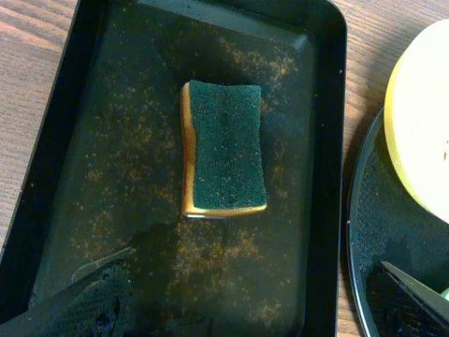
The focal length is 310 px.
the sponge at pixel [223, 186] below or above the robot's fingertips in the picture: above
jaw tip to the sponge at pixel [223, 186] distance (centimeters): 11
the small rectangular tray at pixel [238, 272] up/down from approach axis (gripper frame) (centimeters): 9 down
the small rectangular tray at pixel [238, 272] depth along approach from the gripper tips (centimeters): 9
